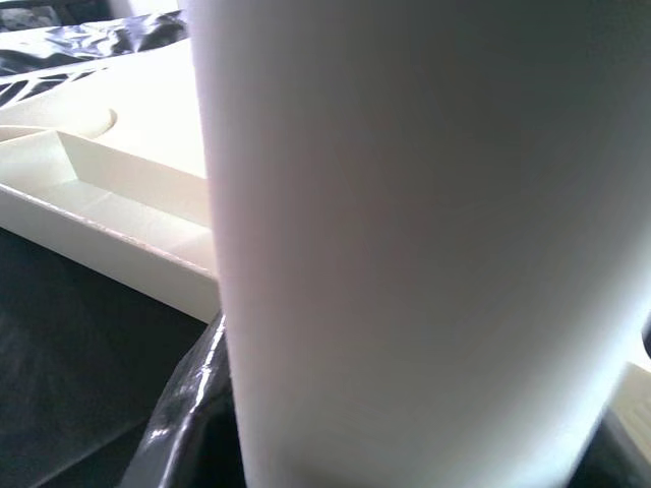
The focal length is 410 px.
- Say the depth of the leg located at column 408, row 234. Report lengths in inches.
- Somewhere near 1.8 in.
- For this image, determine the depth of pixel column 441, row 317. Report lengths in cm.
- 5.0 cm, roughly.
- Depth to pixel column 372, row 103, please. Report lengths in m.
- 0.043 m.
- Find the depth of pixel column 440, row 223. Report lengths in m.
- About 0.045 m.
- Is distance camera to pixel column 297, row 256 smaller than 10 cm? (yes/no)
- Yes
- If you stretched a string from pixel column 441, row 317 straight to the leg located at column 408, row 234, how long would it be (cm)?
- Straight line: 1.1 cm.
